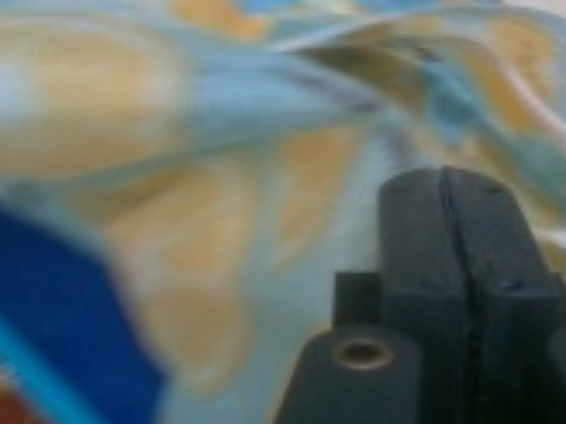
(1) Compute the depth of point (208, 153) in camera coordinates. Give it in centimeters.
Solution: Maybe 17.7 centimeters.
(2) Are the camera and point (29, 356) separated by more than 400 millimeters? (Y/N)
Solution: N
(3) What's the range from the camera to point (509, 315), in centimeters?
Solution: Maybe 7.9 centimeters.
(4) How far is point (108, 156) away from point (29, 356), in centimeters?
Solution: Around 4.8 centimeters.
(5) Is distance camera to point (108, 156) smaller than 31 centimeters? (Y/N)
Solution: Y
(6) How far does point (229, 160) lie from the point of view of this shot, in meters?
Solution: It's roughly 0.177 meters from the lens.
